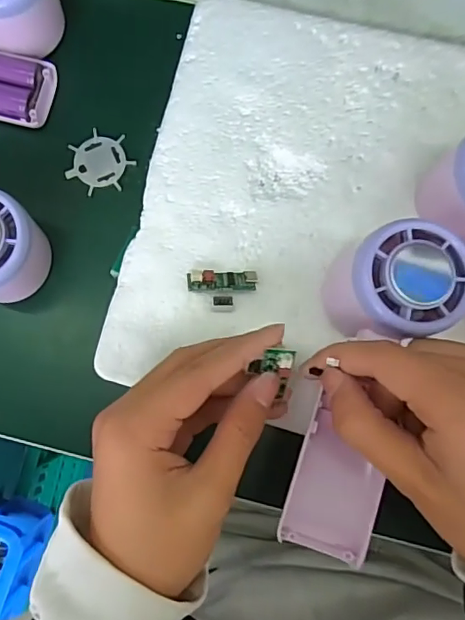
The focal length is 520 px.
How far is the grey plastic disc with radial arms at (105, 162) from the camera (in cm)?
32.6
